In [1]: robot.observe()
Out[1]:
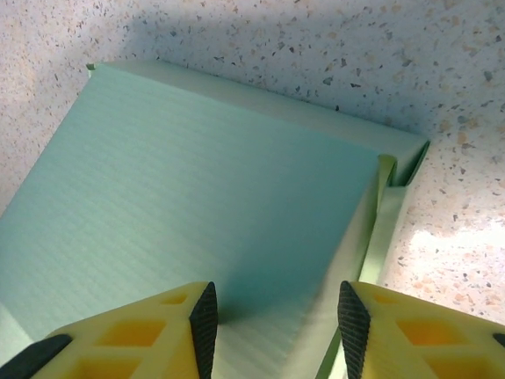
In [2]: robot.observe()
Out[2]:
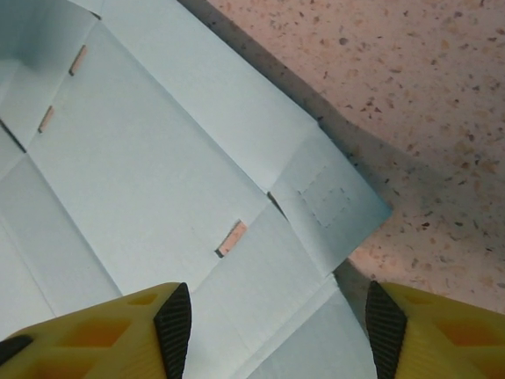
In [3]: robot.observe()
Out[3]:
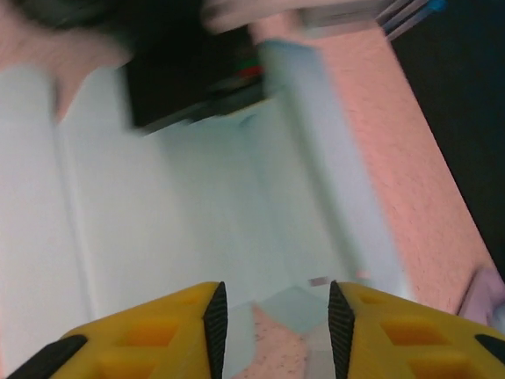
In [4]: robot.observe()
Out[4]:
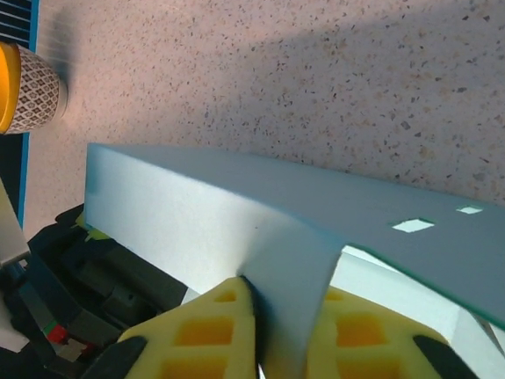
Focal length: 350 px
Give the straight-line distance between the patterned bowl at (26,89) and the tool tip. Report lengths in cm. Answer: Roughly 45 centimeters.
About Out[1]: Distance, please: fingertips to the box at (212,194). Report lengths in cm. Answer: Roughly 4 centimeters.
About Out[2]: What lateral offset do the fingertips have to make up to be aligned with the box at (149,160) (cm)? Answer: Left 7 centimeters.
